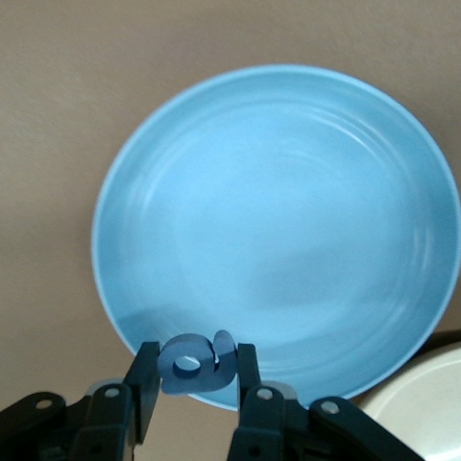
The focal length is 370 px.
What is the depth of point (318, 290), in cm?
22.6
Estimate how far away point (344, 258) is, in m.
0.220
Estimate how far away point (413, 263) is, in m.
0.212
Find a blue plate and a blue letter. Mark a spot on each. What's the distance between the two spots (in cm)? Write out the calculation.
Blue plate: pixel (295, 221), depth ~ 21.5 cm
Blue letter: pixel (194, 363), depth ~ 15.1 cm
Difference in the image plane ~ 8.1 cm
Depth difference = 21.5 - 15.1 = 6.4 cm
Straight-line distance = sqrt(difference in the image plane**2 + depth difference**2) = sqrt(8.1**2 + 6.4**2) = 10.3 cm
